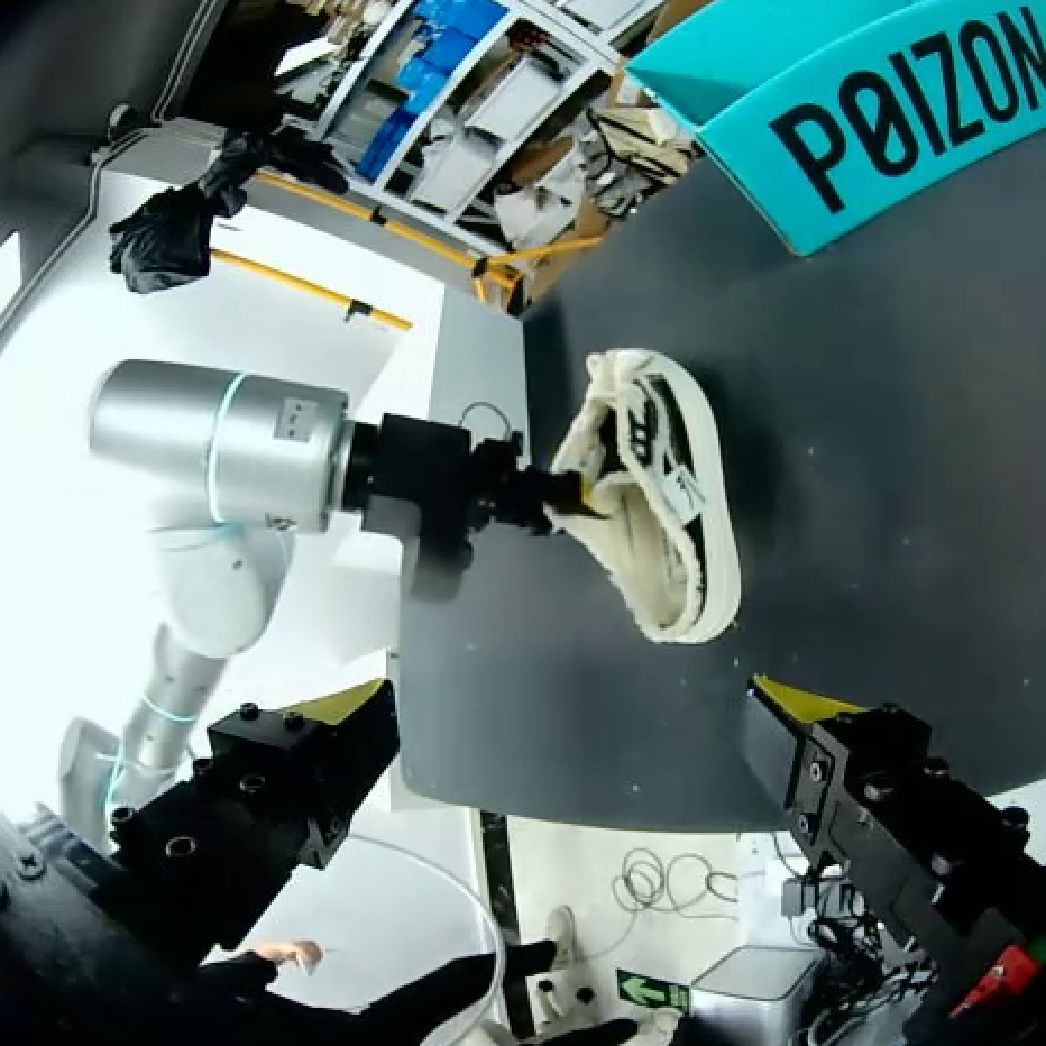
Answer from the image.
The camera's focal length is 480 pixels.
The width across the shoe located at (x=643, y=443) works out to 127 mm.
